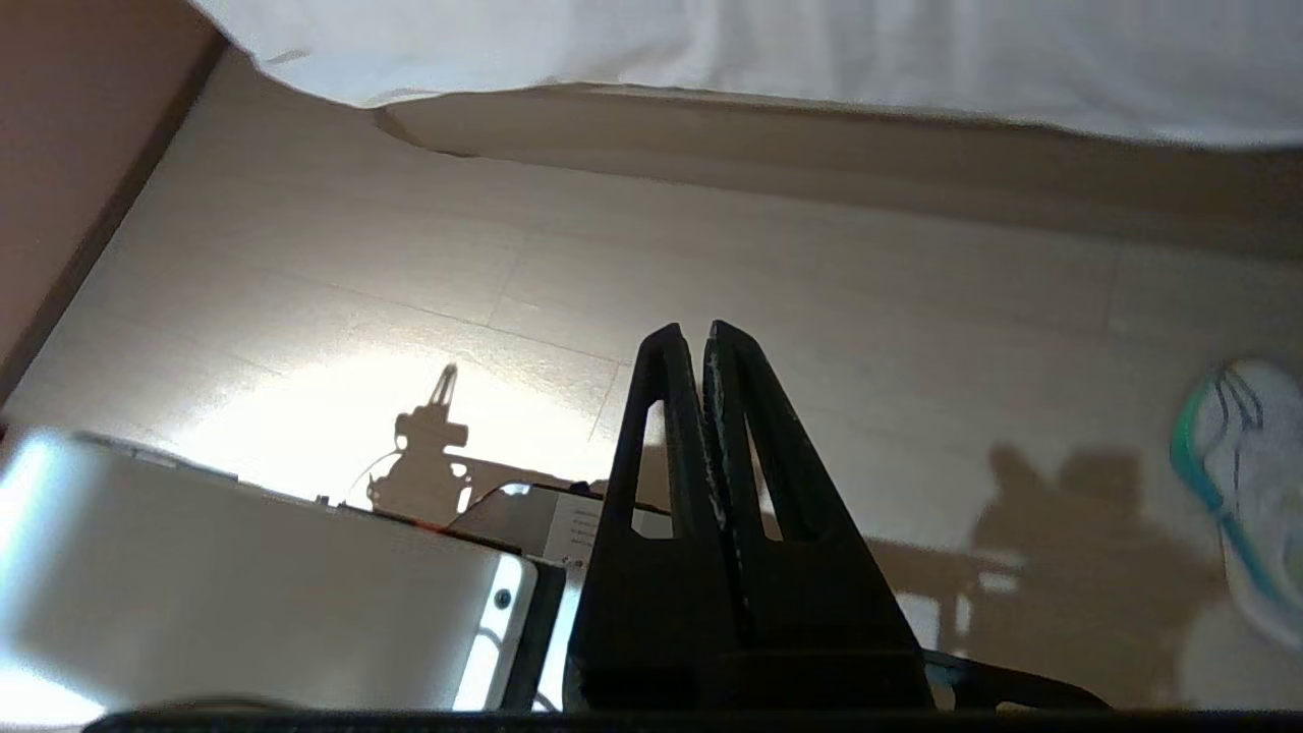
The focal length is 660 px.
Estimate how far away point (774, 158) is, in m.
0.905
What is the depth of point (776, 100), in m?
0.677
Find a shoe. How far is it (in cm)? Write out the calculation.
Location: (1246, 480)
Edges: (1236, 359), (1236, 605)
Apparent size = 605 - 359 = 246 px
Real size ≈ 26.1 cm
Depth = focal length * real size / apparent size = 660 * 26.1 / 246 = 70.0 cm
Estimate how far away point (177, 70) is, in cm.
158.2
